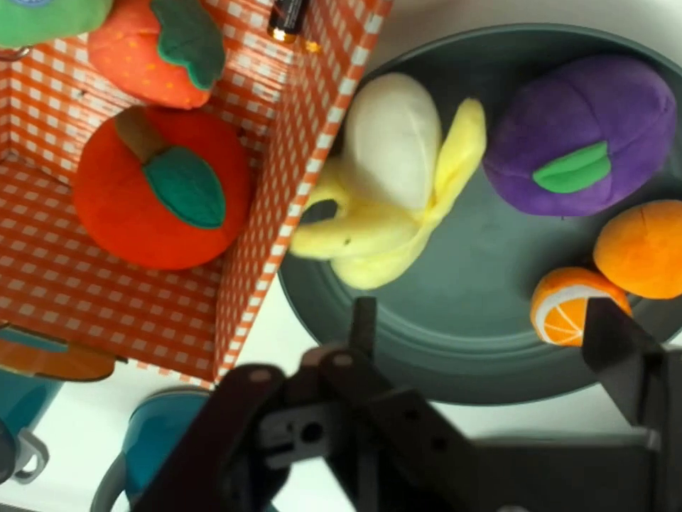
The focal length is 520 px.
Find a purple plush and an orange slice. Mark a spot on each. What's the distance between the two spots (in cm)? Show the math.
Purple plush: pixel (582, 134), depth ≈ 21.4 cm
Orange slice: pixel (571, 305), depth ≈ 30.7 cm
Offset in the image plane ≈ 8.4 cm
Depth offset = 30.7 - 21.4 = 9.3 cm
Straight-line distance = √(offset in the image plane² + depth offset²) = √(8.4² + 9.3²) = 12.5 cm
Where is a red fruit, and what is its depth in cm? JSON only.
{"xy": [162, 188], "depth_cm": 22.1}
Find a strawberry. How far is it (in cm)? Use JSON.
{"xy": [152, 52], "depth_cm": 20.8}
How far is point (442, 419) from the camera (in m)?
0.095
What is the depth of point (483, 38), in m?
0.223
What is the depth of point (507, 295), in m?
0.348
